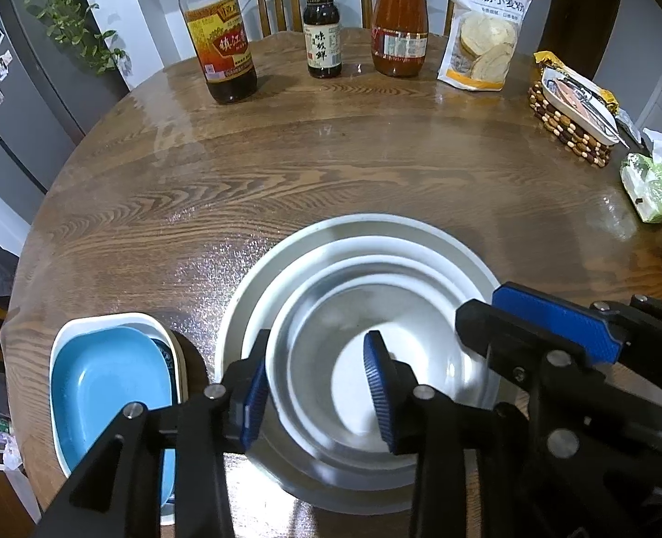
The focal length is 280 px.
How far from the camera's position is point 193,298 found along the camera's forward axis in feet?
0.621

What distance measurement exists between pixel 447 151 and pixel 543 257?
135 millimetres

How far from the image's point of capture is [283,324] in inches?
4.34

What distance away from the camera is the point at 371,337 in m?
0.113

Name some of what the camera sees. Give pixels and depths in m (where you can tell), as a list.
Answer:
- flour bag [483,34]
- green tissue pack [649,187]
- vinegar bottle [221,44]: 0.216 m
- red sauce jar [398,25]
- blue dish [105,380]: 0.150 m
- small dark sauce bottle [322,39]: 0.254 m

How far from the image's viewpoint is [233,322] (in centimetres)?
12.2

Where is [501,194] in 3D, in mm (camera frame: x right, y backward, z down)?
(157, -219, -67)

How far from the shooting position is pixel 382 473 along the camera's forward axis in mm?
88

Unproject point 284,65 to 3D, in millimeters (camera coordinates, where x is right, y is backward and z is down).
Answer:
(-67, -336, -301)

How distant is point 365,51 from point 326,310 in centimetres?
43.2

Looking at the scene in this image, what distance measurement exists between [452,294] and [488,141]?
9.10 inches

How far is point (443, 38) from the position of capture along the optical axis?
0.404 m

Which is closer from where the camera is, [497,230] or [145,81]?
[497,230]

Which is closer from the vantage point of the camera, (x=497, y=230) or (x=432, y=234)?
(x=432, y=234)

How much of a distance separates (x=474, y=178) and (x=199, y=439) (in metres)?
0.269

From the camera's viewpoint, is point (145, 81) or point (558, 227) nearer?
point (558, 227)

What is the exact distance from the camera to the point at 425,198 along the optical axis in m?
0.218

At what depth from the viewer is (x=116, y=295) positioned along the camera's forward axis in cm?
19.3
